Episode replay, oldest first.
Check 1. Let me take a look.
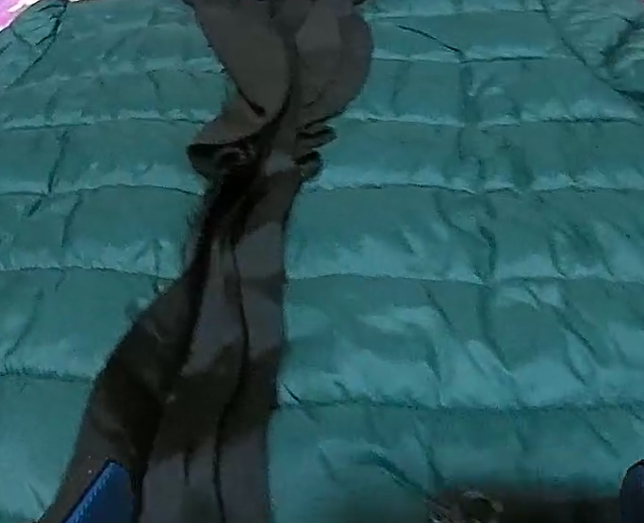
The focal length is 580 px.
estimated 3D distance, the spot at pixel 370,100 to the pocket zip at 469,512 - 0.196 m
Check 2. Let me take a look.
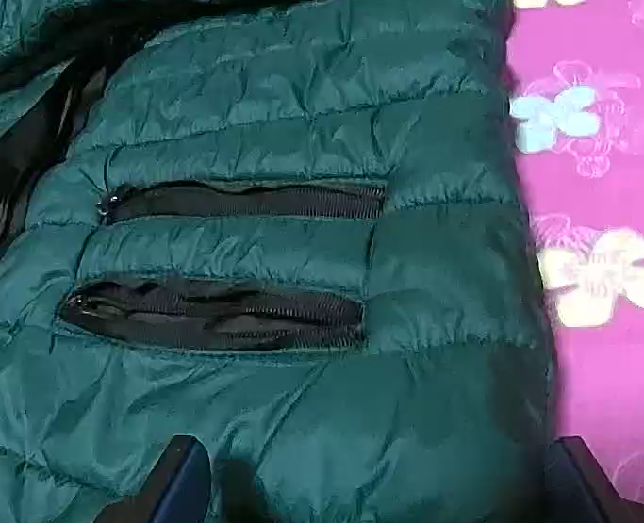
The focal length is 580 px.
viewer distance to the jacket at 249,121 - 0.219 m
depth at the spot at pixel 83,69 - 0.306 m
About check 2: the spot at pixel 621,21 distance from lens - 0.231 m
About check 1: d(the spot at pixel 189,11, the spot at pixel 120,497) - 0.335 m
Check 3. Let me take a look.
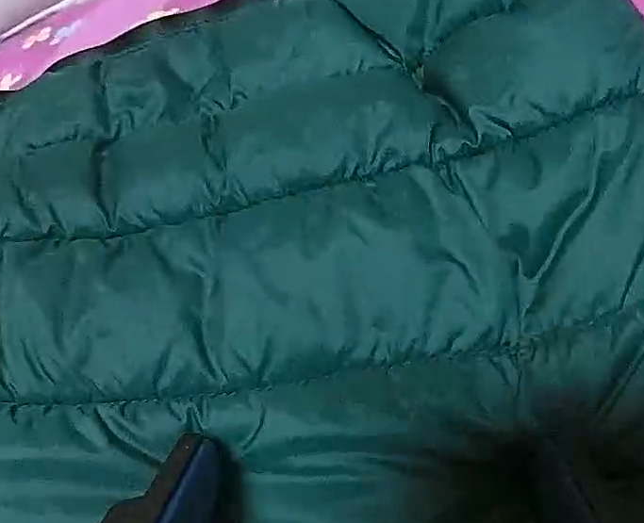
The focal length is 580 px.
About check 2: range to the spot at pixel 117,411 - 0.150 m
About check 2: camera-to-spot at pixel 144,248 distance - 0.193 m
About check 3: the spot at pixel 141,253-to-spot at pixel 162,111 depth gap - 0.028 m
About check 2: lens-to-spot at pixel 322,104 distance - 0.209 m
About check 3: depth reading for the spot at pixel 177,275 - 0.127 m
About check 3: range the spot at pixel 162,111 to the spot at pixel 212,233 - 0.051 m
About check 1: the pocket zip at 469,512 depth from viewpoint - 0.140 m
